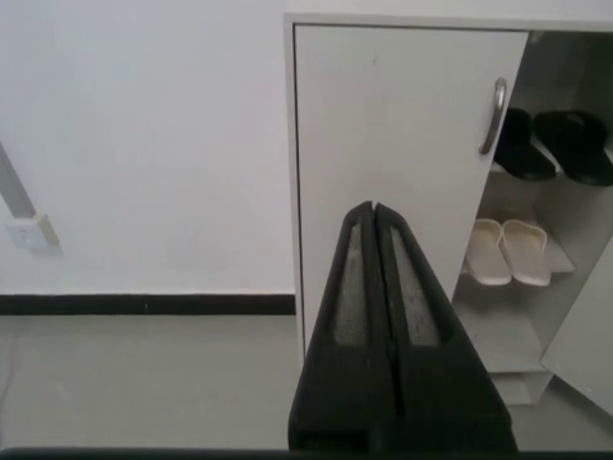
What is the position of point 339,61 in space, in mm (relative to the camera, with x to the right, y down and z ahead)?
(31, -156, 390)

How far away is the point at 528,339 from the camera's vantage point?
775 mm

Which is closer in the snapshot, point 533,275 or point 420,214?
point 420,214

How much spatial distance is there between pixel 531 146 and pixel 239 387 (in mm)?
697

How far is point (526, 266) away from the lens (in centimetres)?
63.9

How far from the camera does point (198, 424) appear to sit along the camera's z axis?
0.811 m

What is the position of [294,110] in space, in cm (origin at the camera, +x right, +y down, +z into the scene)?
(-1.1, -11.7, 41.5)

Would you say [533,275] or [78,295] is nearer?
[533,275]

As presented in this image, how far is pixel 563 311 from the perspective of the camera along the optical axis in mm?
679

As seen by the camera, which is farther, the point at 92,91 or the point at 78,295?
the point at 78,295

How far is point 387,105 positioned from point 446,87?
60 millimetres

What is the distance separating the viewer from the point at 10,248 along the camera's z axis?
0.885 m

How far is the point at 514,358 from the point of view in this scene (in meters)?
0.749

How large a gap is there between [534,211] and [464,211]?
1.238ft

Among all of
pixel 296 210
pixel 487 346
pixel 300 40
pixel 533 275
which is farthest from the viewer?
pixel 487 346

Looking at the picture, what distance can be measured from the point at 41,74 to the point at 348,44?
53.0 cm

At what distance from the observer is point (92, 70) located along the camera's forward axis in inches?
26.11

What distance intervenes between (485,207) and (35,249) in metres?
0.896

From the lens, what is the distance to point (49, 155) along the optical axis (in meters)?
0.752

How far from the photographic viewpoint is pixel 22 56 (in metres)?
0.655

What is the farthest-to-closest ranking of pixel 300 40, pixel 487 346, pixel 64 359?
pixel 64 359 → pixel 487 346 → pixel 300 40

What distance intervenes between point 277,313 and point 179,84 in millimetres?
534

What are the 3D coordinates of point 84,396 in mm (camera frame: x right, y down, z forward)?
(-439, 333, 862)
